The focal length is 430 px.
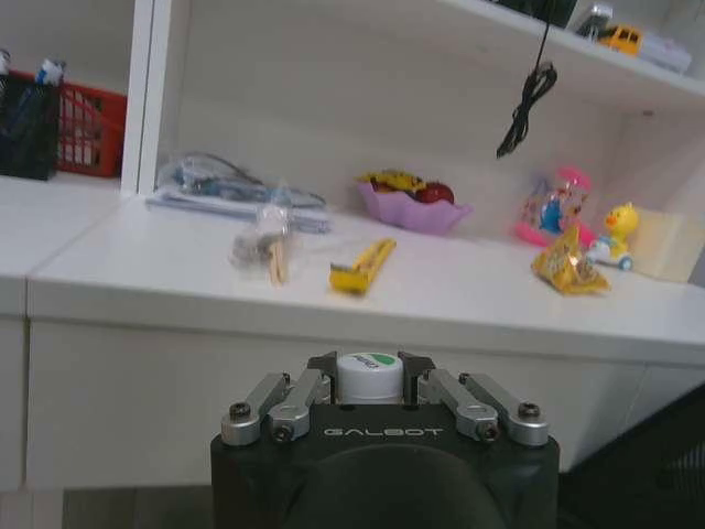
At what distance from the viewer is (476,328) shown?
1.091 ft

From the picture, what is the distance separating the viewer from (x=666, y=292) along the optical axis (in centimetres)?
67.2

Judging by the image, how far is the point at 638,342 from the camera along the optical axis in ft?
1.275

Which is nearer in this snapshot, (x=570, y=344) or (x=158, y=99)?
(x=570, y=344)

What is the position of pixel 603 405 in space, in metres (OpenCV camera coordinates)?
(0.241, 0.129, 0.404)

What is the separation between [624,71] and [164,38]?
700 mm

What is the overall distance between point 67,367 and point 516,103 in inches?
36.41

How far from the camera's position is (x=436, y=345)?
0.328m

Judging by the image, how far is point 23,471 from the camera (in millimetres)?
276

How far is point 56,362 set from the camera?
0.259 meters

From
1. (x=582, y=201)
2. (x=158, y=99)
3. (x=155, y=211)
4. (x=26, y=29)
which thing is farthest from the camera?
(x=582, y=201)

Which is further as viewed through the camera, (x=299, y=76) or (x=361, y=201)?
(x=361, y=201)

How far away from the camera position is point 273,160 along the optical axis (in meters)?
0.810

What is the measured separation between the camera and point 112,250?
12.28 inches

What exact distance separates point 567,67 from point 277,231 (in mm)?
641

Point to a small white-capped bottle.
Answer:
(369, 378)

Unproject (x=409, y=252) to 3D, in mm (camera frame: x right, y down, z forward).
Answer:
(77, -19, 542)

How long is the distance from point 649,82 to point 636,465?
2.148 ft

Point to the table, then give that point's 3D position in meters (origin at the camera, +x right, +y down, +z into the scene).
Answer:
(332, 289), at (-0.012, 0.016, 0.335)
